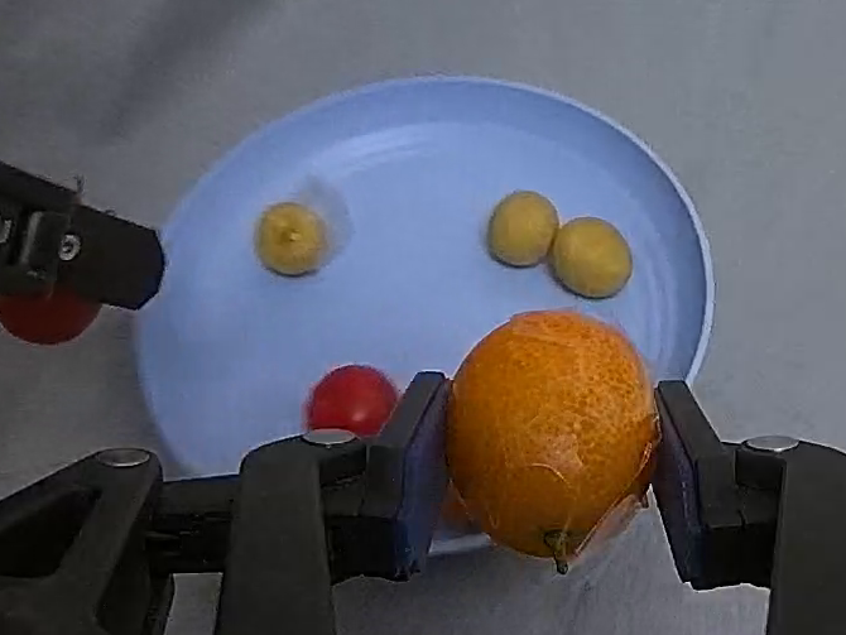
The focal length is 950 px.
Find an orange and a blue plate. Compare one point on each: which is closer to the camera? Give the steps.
Orange: at (551, 445), depth ≈ 12.1 cm
Blue plate: at (404, 166), depth ≈ 37.5 cm
Depths: 12.1 < 37.5
Closer: orange
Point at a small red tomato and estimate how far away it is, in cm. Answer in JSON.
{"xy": [355, 399], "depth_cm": 28.5}
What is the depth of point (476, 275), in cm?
34.0
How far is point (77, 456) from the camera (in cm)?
29.7
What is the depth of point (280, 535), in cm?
7.6
